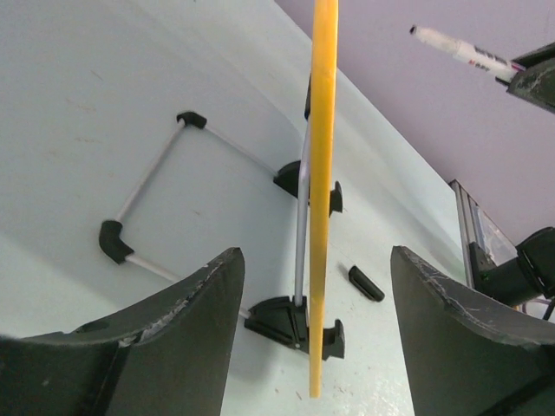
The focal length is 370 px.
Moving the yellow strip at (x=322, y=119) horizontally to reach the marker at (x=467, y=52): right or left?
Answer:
Right
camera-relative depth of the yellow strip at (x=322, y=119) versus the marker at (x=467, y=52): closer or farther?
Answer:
Closer
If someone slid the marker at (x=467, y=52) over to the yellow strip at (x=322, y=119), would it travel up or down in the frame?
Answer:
Down
